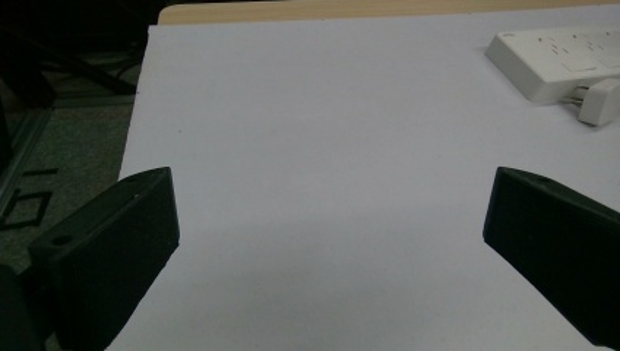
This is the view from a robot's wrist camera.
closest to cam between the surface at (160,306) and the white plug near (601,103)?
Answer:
I'd say the surface at (160,306).
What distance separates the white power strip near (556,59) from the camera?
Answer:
Estimated at 317 millimeters.
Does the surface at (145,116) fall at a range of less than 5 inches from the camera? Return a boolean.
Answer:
false
